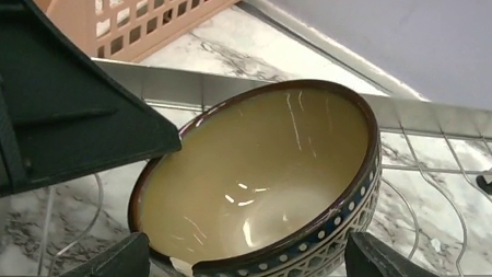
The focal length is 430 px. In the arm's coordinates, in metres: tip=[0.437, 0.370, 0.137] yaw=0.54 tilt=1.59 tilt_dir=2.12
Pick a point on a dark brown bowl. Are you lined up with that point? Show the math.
Dark brown bowl: pixel (260, 191)
Spot straight below the gripper: (243, 250)
Gap right in the picture ≈ 0.014 m
Gap up in the picture ≈ 0.057 m
Picture right, in the arm's axes = (cos(yaw), sin(yaw)) = (cos(0.54), sin(0.54)) = (0.858, 0.514)
Picture up, in the arm's axes = (-sin(yaw), cos(yaw)) = (-0.514, 0.858)
Move = gap right * picture right + gap up * picture up = 0.014 * (0.858, 0.514) + 0.057 * (-0.514, 0.858) = (-0.017, 0.056) m
Goal = tip + move = (0.437, 0.370) + (-0.017, 0.056) = (0.420, 0.426) m
Length of the move = sqrt((-0.017)^2 + 0.056^2) = 0.059 m
Lined up (within 0.02 m)? 0.059 >= 0.02, so no
